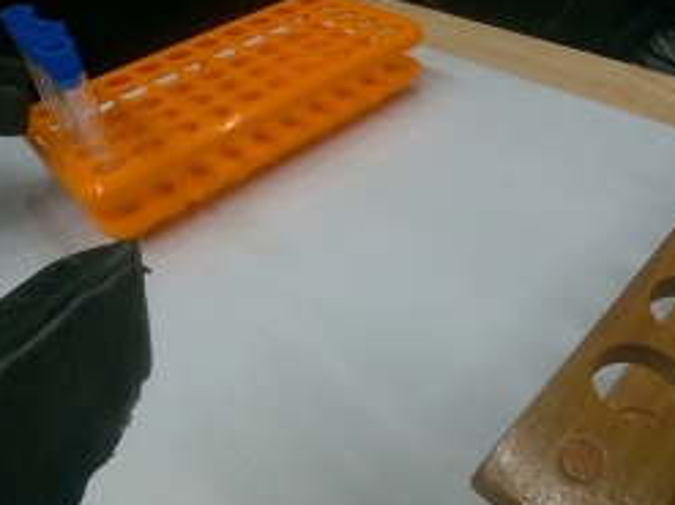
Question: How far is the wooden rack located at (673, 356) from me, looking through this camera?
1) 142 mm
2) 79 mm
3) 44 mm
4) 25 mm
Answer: 1

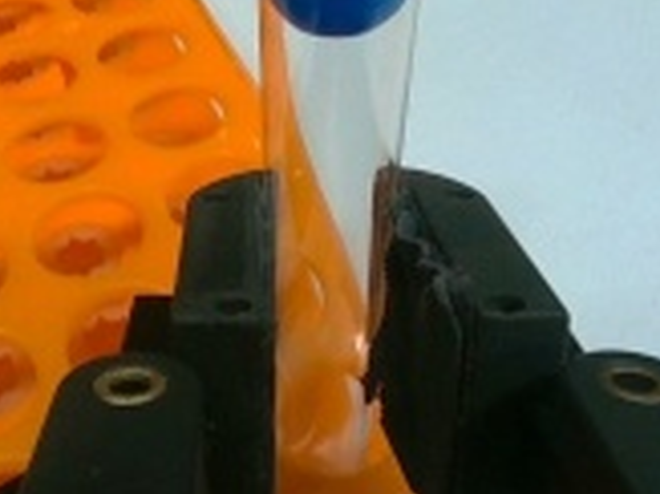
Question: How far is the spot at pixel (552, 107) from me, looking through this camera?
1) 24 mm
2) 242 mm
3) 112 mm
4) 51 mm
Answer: 2

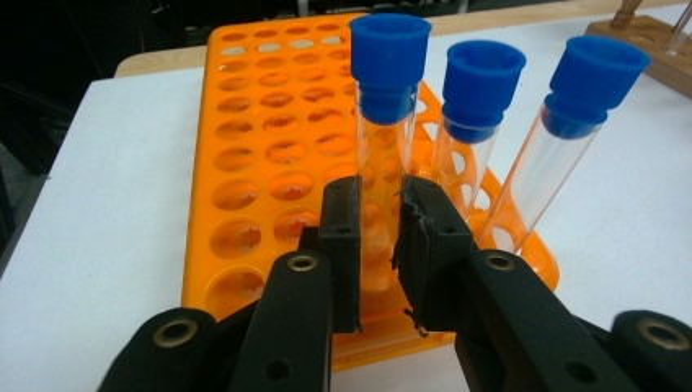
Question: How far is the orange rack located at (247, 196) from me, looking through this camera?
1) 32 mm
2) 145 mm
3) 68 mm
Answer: 2

